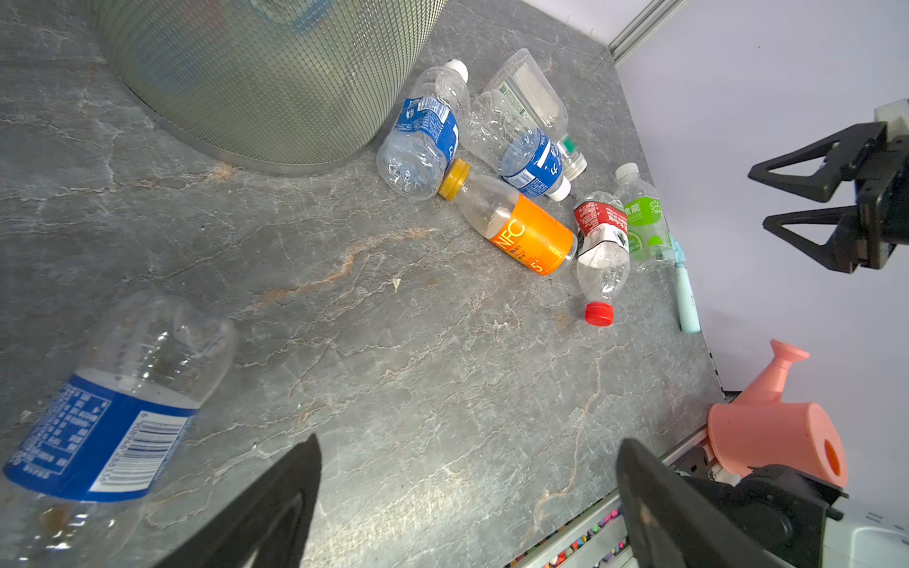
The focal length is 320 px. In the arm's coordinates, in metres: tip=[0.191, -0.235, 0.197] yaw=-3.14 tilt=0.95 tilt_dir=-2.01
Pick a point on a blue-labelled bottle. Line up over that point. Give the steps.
Blue-labelled bottle: pixel (83, 468)
Going straight down, the gripper lands at: (330, 430)
Offset right in the picture ≈ -0.114 m
Offset up in the picture ≈ -0.008 m
Picture right, in the arm's axes = (cos(yaw), sin(yaw)) = (cos(-3.14), sin(-3.14)) = (-1.000, -0.002)
Picture up, in the arm's axes = (-sin(yaw), cos(yaw)) = (0.002, -1.000)
Move = offset right · picture right + offset up · picture up = -0.114 · (-1.000, -0.002) + (-0.008) · (0.002, -1.000) = (0.114, 0.008) m
Goal = tip + move = (0.191, -0.235) + (0.114, 0.008) = (0.305, -0.227) m
Length of the move = √(0.114² + 0.008²) = 0.114 m
Already lined up (within 0.02 m)? 0.114 ≥ 0.02, so no
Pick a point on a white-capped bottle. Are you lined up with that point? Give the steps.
White-capped bottle: pixel (414, 156)
Going straight down, the gripper lands at: (330, 430)
Offset right in the picture ≈ 0.031 m
Offset up in the picture ≈ 0.207 m
Picture right, in the arm's axes = (cos(yaw), sin(yaw)) = (cos(-3.14), sin(-3.14)) = (-1.000, -0.002)
Picture up, in the arm's axes = (-sin(yaw), cos(yaw)) = (0.002, -1.000)
Move = offset right · picture right + offset up · picture up = 0.031 · (-1.000, -0.002) + 0.207 · (0.002, -1.000) = (-0.031, -0.207) m
Goal = tip + move = (0.191, -0.235) + (-0.031, -0.207) = (0.160, -0.442) m
Length of the move = √((-0.031)² + (-0.207)²) = 0.209 m
Lined up (within 0.02 m)? 0.209 ≥ 0.02, so no
